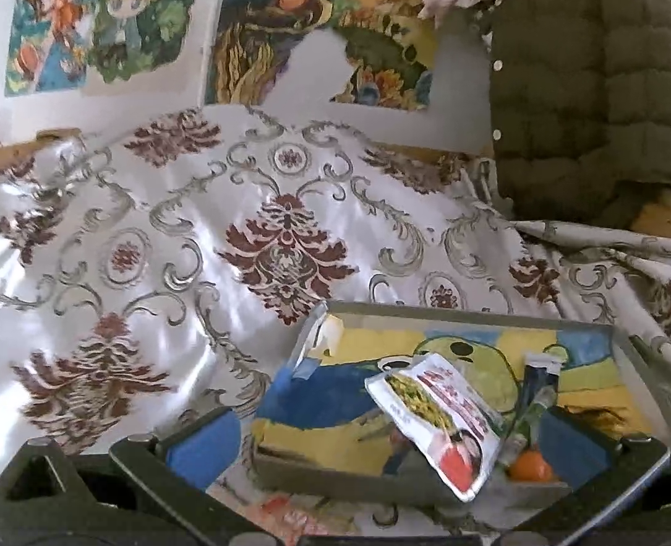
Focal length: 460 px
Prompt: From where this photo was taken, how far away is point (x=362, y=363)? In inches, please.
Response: Its depth is about 18.4 inches.

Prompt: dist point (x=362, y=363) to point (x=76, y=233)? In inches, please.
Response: ~15.3 inches

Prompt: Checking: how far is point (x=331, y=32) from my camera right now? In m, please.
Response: That's 0.974 metres.

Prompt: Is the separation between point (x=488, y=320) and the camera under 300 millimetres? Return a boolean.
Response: False

